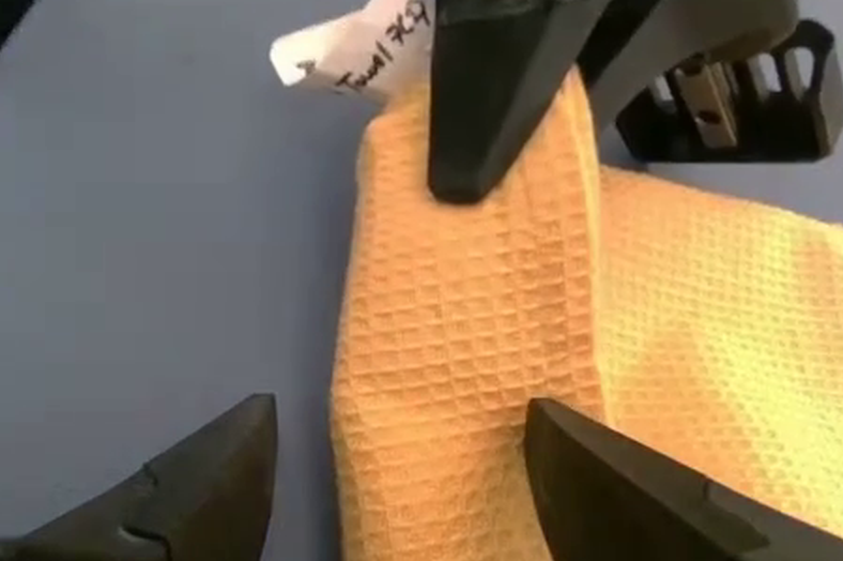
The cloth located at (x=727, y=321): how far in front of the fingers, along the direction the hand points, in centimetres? Close to 5.3 cm.
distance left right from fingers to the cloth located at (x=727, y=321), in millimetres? Roughly 90 mm right.
